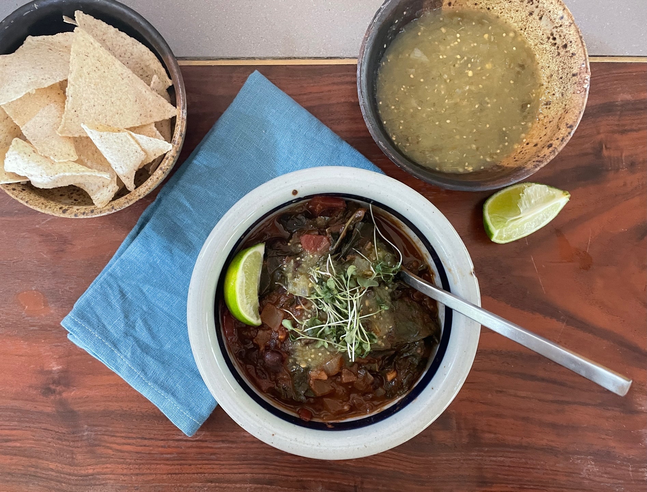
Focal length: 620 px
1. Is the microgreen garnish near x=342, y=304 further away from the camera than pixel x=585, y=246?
No
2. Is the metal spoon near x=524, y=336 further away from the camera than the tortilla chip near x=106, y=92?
No
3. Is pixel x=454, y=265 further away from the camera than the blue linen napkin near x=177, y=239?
No
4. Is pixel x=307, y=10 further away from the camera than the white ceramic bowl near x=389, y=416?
Yes
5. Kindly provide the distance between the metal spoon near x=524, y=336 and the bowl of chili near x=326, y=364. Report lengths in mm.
136 millimetres
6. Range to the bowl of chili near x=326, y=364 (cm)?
41.8 centimetres
